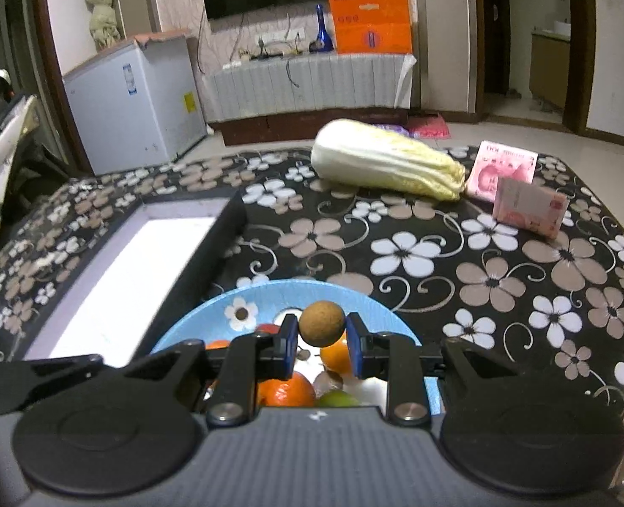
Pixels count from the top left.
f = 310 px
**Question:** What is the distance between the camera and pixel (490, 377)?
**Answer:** 2.9 inches

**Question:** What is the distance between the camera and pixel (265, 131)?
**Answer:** 71.4 inches

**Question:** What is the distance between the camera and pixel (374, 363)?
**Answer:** 3.6 inches

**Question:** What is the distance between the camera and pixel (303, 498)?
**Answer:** 1.4 inches

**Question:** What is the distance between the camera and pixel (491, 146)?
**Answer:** 13.8 inches

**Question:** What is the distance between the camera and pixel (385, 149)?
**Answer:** 14.4 inches

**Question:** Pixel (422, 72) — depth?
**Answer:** 67.4 inches

